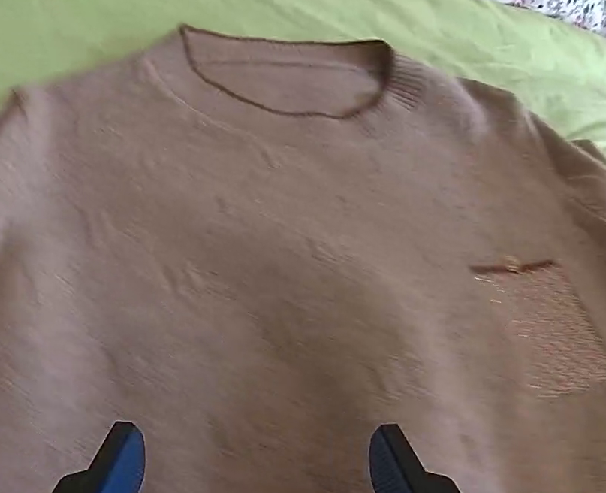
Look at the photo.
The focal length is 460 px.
> Figure out the depth difference between point [410, 10] and the closer point [14, 26]
Give it in m. Return JSON.
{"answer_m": 0.126}
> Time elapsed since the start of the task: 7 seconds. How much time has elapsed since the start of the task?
7 seconds.
> How far off is point [159, 201] from whoever took this picture? Give it in m. Return JSON.
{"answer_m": 0.223}
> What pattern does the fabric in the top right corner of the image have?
It has a small, multicoloured print on a pale background.
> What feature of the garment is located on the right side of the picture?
A chest pocket.
> For point [66, 55] and the beige knitted sweater at [267, 274], how much farther from the camera is the first? Give it in m. Return JSON.
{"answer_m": 0.059}
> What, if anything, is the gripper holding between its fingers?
Nothing; the gripper is open.
> For this image, determine the depth of point [245, 137]. Give it in m. Return JSON.
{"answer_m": 0.268}
